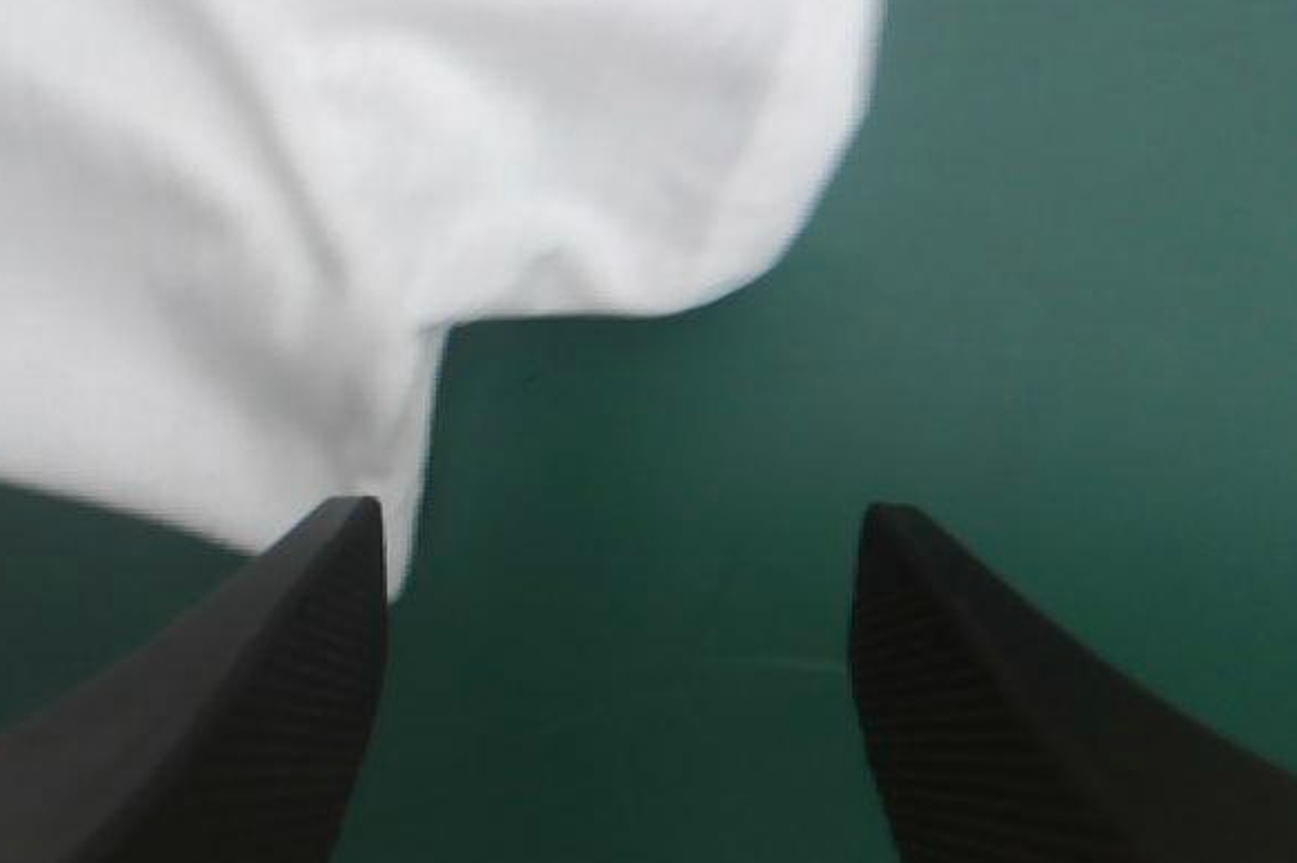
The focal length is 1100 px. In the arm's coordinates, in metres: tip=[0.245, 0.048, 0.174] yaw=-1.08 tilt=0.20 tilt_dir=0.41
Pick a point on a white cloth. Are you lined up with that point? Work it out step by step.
White cloth: at (279, 96)
Spot straight below the gripper: (609, 378)
Gap right in the image ~ -0.059 m
Gap up in the image ~ 0.053 m
Image right, in the arm's axes = (cos(yaw), sin(yaw)) = (cos(-1.08), sin(-1.08)) = (0.471, -0.882)
Image up, in the arm's axes = (-sin(yaw), cos(yaw)) = (0.882, 0.471)
Move = gap right * image right + gap up * image up = -0.059 * (0.471, -0.882) + 0.053 * (0.882, 0.471) = (0.019, 0.077) m
New position = tip + move = (0.245, 0.048) + (0.019, 0.077) = (0.264, 0.125) m
Length of the move = sqrt(0.019**2 + 0.077**2) = 0.079 m
Lined up (within 0.02 m)? 0.079 >= 0.02, so no
